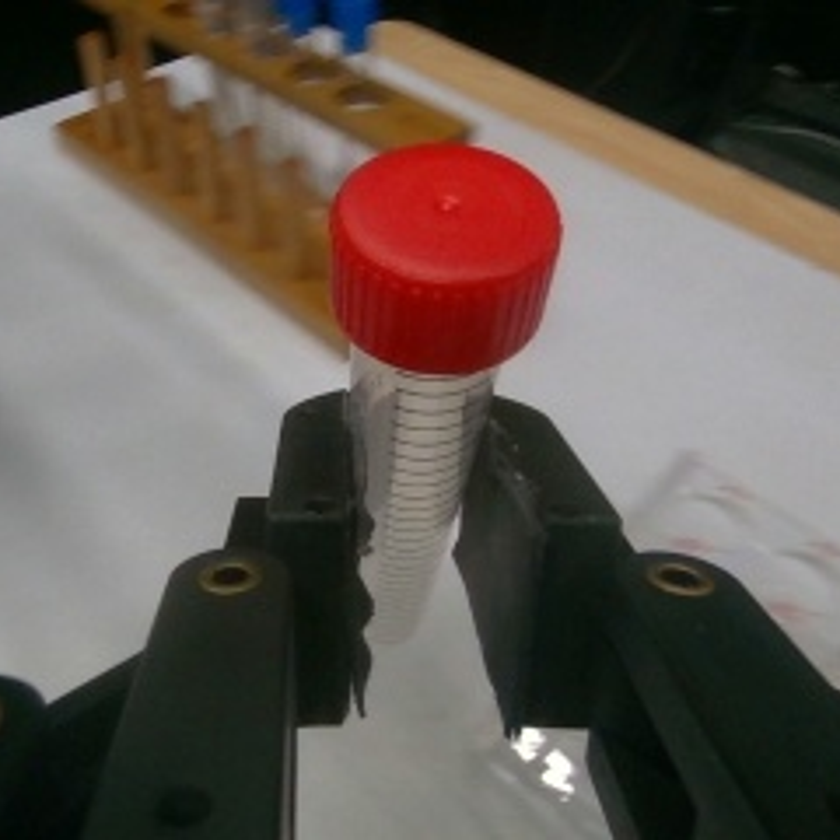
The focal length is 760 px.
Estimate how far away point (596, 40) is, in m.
1.399
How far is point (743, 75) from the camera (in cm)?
144.5
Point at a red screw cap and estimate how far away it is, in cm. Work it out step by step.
Location: (446, 225)
Endpoints: (444, 145), (444, 372)
Span in pixels = 372 - 145 = 227 px
Real span ~ 1.8 cm
Distance from the camera = focal length * real span / span in pixels = 760 * 1.8 / 227 = 6.0 cm
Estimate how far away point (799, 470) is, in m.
0.294
